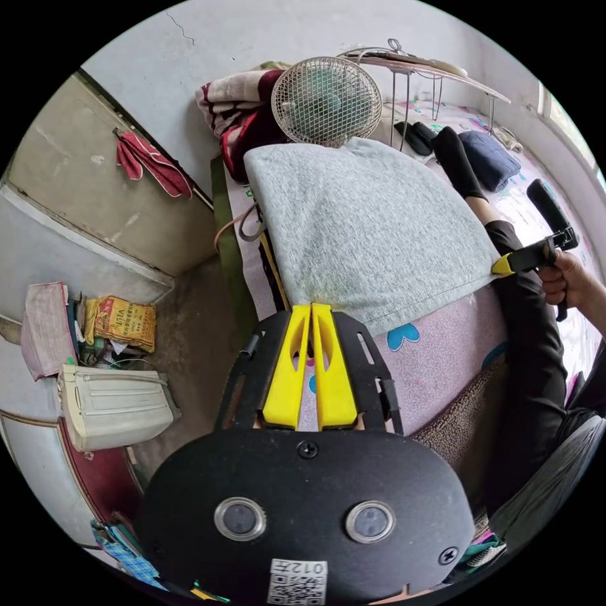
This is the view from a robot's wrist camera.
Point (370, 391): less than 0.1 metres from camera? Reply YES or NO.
YES
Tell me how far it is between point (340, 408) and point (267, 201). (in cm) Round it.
16 centimetres
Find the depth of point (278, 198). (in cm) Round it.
14 centimetres
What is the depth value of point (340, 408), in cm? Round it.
6 centimetres
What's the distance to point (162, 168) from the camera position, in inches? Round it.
18 inches
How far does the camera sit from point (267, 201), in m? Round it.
0.14 metres
